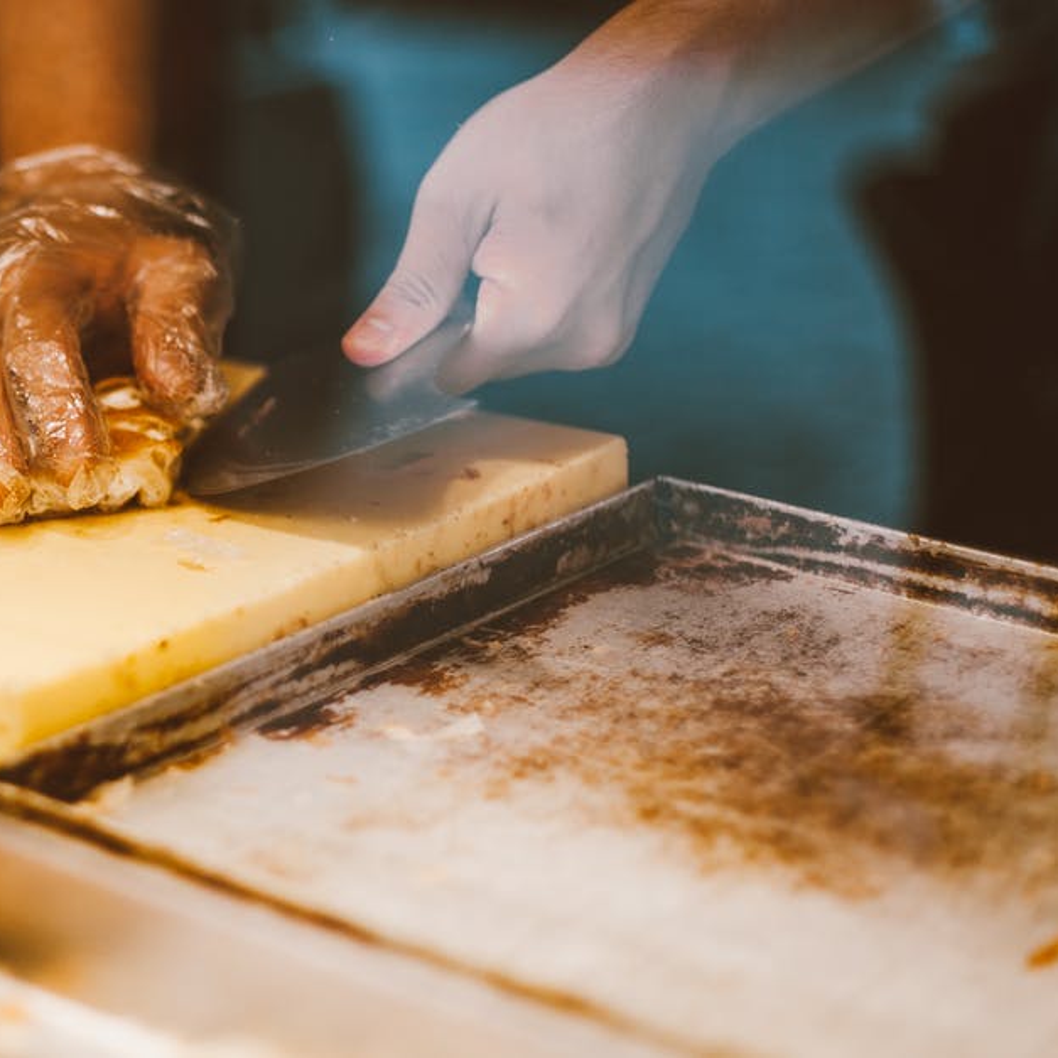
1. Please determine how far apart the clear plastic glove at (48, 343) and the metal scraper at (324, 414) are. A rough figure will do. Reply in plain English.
About 10 centimetres, straight-line.
